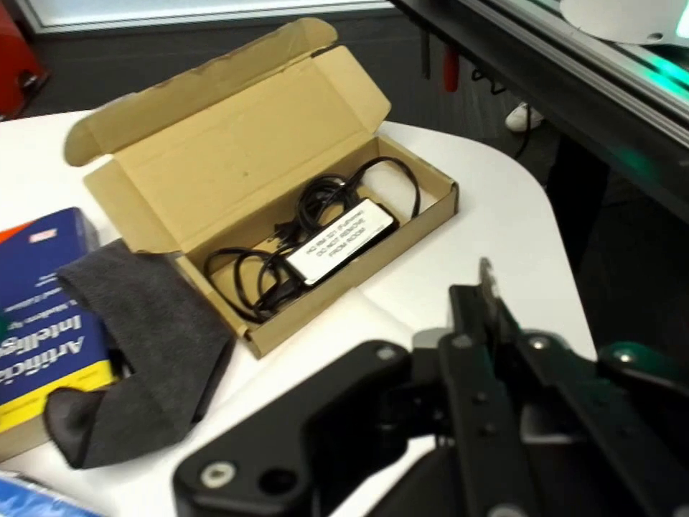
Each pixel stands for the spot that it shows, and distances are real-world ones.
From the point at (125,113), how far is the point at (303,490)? 514 mm
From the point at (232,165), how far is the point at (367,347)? 467 mm
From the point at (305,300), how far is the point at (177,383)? 125 mm
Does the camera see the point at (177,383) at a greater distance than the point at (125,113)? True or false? false
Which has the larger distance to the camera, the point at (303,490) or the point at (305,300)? the point at (305,300)
